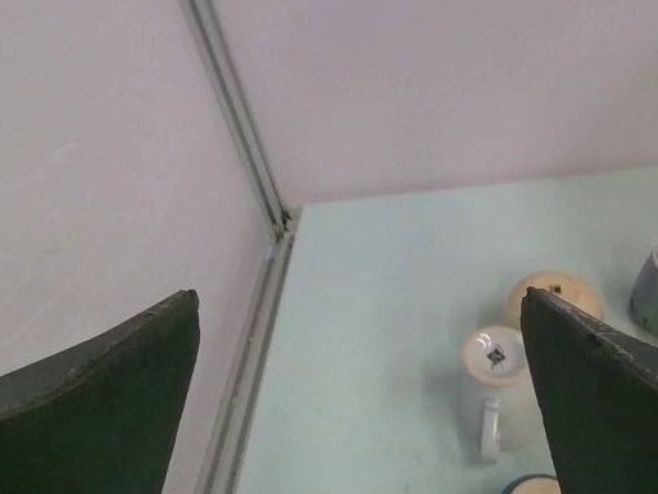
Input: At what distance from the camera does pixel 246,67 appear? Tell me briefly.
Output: Along the camera's viewing axis, pixel 246,67 is 75.7 cm out.
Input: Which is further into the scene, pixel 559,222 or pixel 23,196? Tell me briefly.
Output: Of pixel 559,222 and pixel 23,196, the more remote from the camera is pixel 559,222.
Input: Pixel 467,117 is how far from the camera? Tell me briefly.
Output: Along the camera's viewing axis, pixel 467,117 is 76.2 cm out.
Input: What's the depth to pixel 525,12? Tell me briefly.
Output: The distance between the lens and pixel 525,12 is 65.8 cm.
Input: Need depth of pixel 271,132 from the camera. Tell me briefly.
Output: Pixel 271,132 has a depth from the camera of 81.9 cm.
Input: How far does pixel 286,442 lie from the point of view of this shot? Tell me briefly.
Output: The distance between the lens and pixel 286,442 is 59.1 cm.
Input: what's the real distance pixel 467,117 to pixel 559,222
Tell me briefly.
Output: In the real scene, pixel 467,117 and pixel 559,222 are separated by 19.4 cm, point to point.
